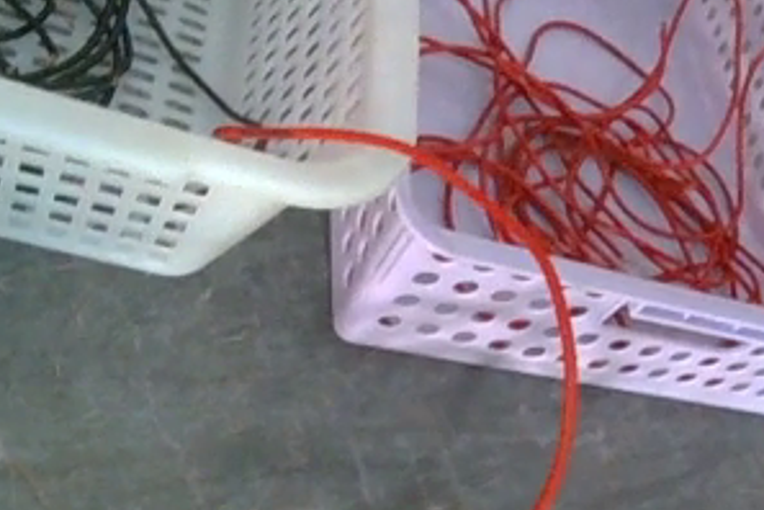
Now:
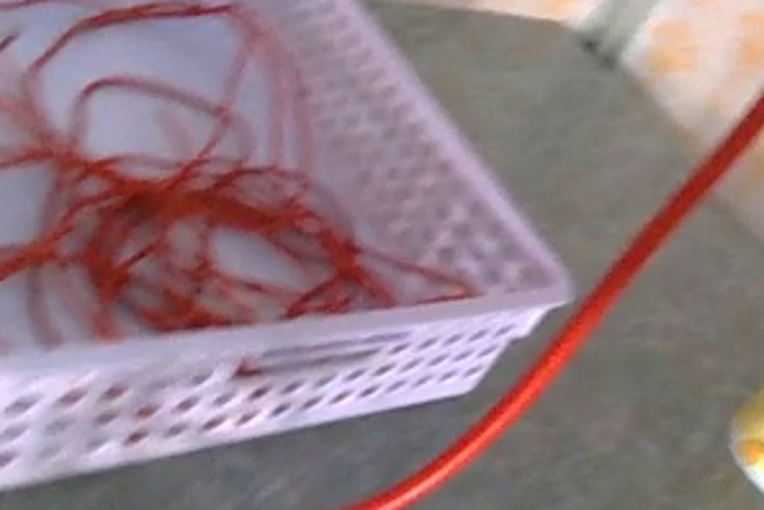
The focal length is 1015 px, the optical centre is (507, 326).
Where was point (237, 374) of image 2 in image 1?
[610, 319]
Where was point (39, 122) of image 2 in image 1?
[498, 40]
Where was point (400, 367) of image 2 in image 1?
[752, 369]
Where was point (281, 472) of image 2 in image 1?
[603, 426]
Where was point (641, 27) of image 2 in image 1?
out of view
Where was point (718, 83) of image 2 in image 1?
out of view
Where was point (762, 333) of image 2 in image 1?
out of view
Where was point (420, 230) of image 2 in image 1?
out of view
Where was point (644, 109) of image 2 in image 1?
out of view
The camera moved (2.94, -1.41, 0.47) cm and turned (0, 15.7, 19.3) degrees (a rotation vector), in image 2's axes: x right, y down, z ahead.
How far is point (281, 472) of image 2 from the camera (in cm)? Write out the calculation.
In image 1: (603, 426)
Lens distortion: small
Corrected for the turn = (603, 426) rotated by (0, -15.7, -19.3) degrees = (356, 436)
Shift in x = 356 - 281 = 75 px
Pixels from centre = 356 - 507 = -151 px
Depth = (focal length · move right - pixels from centre · move ahead) / shift = (1015 · 2.94 - (-151) · 0.47) / 75 = (2984.1 - (-70.97)) / 75 = 3055.07 / 75 = 40.7 cm
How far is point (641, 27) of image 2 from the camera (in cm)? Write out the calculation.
In image 1: out of view, so can't triangulate
Depth ≈ 91.1 cm
